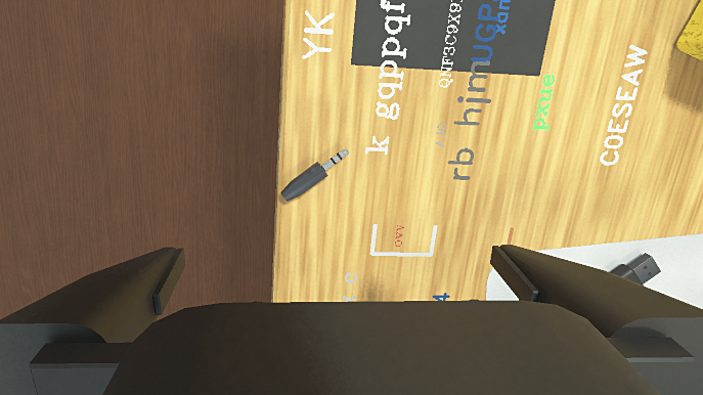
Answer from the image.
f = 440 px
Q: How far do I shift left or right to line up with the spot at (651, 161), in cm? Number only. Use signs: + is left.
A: -16.4
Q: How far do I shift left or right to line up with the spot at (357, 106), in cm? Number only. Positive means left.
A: -1.5
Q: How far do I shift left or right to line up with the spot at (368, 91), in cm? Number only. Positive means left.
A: -2.0
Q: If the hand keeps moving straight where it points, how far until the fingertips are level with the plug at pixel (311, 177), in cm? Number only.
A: 8.0
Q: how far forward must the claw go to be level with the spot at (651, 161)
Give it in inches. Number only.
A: 4.0
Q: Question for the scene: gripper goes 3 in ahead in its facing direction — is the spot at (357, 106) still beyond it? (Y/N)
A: Y
